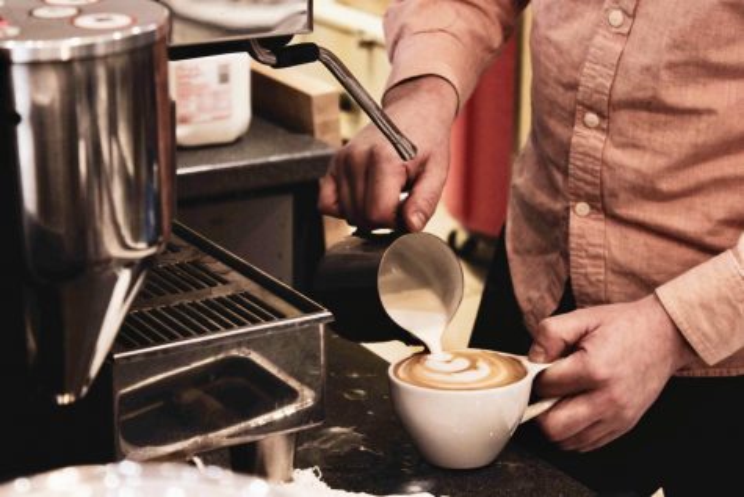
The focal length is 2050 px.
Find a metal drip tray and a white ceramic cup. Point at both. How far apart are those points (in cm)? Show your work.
Metal drip tray: pixel (213, 356), depth ≈ 154.6 cm
White ceramic cup: pixel (465, 417), depth ≈ 167.8 cm
Gap across the image ≈ 20.4 cm
Depth gap = 167.8 − 154.6 = 13.2 cm
Total distance = √(gap across the image² + depth gap²) = √(20.4² + 13.2²) = 24.3 cm
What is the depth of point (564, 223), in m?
2.037
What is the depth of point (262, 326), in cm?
156.5
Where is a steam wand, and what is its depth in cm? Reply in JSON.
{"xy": [309, 55], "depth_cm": 154.4}
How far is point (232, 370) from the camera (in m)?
1.557
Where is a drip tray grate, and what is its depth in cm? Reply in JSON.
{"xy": [204, 297], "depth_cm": 164.6}
